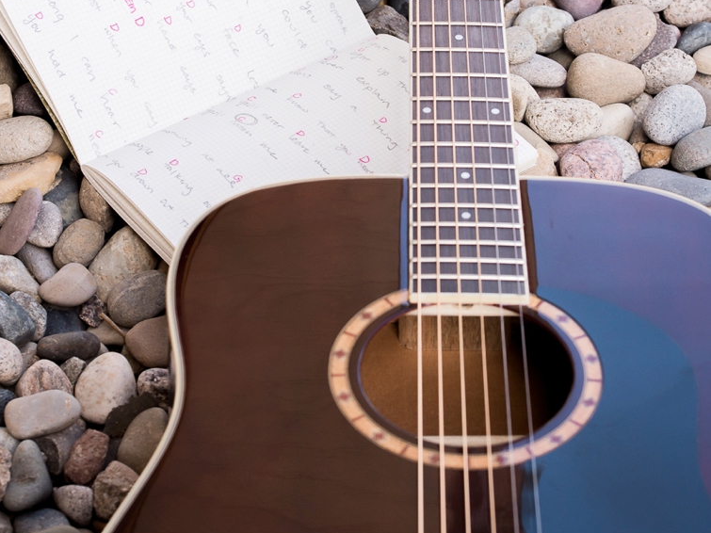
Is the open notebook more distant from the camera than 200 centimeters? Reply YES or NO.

NO

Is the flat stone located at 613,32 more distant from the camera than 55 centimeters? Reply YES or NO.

YES

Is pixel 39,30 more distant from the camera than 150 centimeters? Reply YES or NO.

NO

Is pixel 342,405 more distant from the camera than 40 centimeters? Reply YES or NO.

YES

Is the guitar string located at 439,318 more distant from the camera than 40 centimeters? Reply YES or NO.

YES

